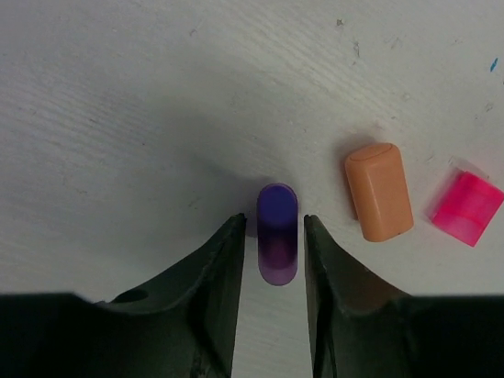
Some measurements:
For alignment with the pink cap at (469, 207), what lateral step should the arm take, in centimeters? From here, 8.8 cm right.
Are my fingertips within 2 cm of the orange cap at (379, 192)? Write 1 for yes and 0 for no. 0
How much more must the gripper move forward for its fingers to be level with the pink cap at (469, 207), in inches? About 0.6 in, forward only.
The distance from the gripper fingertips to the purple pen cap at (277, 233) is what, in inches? It measures 0.6 in.
